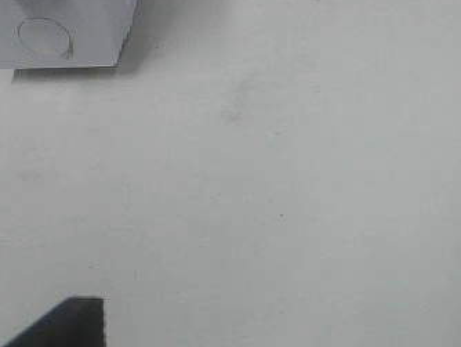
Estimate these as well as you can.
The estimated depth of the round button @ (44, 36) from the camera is 50 cm.
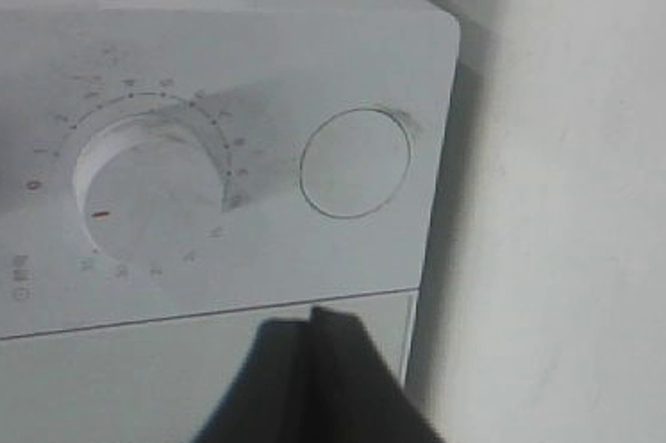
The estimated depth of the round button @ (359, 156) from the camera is 27 cm.
